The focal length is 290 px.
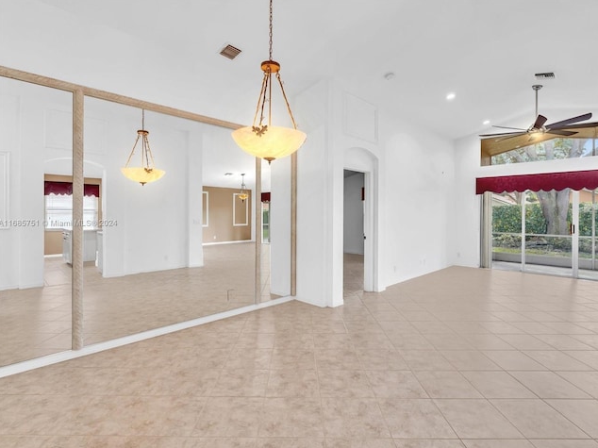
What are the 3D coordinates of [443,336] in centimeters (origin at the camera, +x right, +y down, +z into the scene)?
(161, 125, 324)

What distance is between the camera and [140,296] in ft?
11.7

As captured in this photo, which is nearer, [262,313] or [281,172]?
[262,313]

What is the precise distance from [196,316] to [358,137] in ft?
11.5

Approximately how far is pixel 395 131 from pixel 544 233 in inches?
182

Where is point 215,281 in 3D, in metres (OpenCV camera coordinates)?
(-1.18, 0.82, 4.13)

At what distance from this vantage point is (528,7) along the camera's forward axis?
313cm

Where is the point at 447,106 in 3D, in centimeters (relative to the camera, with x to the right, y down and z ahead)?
(283, -224, 555)

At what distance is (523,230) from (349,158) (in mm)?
5570

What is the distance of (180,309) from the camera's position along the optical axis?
3.75m

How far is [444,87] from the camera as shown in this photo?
188 inches

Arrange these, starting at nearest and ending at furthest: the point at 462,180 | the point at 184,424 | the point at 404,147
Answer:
the point at 184,424, the point at 404,147, the point at 462,180

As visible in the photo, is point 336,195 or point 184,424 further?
point 336,195

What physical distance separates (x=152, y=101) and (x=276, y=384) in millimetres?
3138

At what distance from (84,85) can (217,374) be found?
2.96m

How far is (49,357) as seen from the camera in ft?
8.55

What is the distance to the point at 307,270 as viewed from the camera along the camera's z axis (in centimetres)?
442

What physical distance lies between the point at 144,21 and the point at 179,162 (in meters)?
1.52

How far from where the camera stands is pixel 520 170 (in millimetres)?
6983

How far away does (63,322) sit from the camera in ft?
9.65

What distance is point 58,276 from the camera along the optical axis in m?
2.84

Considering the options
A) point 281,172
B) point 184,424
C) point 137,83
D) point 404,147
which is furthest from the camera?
point 404,147

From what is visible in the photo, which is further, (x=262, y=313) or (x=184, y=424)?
(x=262, y=313)
